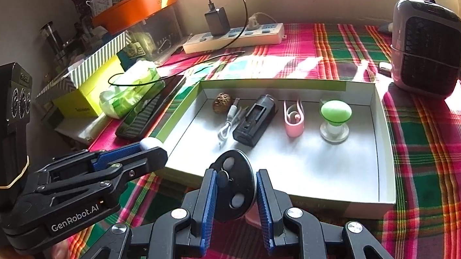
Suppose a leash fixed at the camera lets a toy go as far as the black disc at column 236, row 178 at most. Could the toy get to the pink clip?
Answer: No.
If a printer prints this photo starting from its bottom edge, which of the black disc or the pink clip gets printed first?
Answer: The black disc.
